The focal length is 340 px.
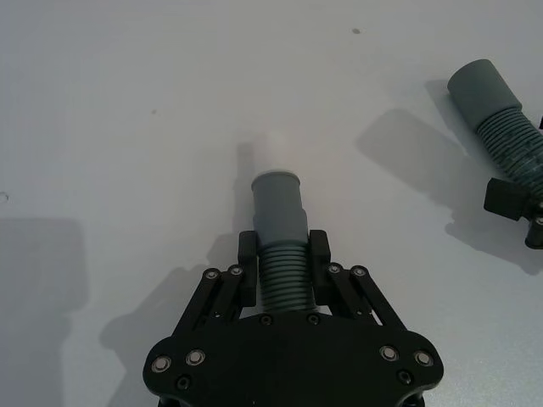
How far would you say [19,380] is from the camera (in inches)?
5.42

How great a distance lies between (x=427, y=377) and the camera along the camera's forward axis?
0.296 feet

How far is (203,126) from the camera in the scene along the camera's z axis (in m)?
0.202

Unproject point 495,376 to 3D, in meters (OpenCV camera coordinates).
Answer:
(0.107, 0.085, 0.159)

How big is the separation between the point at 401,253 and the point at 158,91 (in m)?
0.173

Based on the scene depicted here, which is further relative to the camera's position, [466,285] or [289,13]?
[289,13]

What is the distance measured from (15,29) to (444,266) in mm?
300

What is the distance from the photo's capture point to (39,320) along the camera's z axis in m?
0.147

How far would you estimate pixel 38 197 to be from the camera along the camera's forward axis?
0.556 ft

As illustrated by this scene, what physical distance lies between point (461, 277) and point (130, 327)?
0.170 meters

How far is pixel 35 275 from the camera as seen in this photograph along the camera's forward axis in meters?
0.155

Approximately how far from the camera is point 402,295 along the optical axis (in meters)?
0.171

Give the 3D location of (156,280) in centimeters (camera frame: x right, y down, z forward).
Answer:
(-5.7, 4.0, 16.2)

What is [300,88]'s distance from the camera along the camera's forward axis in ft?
0.740

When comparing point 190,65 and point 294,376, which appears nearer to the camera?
point 294,376

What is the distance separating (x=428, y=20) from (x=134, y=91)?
0.246m

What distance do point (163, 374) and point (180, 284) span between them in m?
0.073

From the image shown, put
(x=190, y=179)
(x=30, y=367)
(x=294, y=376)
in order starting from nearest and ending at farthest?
(x=294, y=376) < (x=30, y=367) < (x=190, y=179)

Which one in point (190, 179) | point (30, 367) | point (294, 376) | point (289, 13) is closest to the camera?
point (294, 376)

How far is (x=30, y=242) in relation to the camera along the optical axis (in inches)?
6.30

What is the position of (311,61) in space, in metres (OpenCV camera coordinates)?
(0.028, -0.098, 0.238)

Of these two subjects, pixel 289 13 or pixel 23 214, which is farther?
pixel 289 13

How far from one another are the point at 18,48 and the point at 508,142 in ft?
0.980
